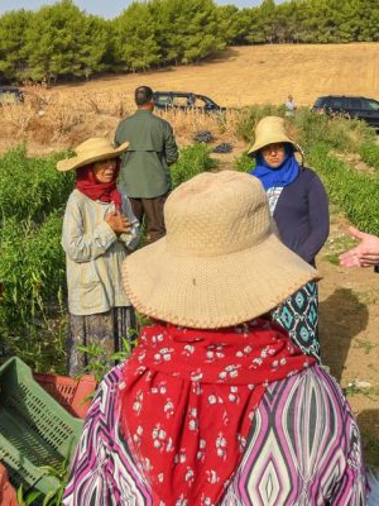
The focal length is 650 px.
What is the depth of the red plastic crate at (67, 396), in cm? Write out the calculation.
Edge pixels: (34, 373), (84, 418)
Real size ≈ 34.2 cm
Size in pixels = √((84 - 34)² + (418 - 373)²) = 67 px
Distance from the camera = focal length × real size / size in pixels = 650 × 34.2 / 67 = 331.8 cm
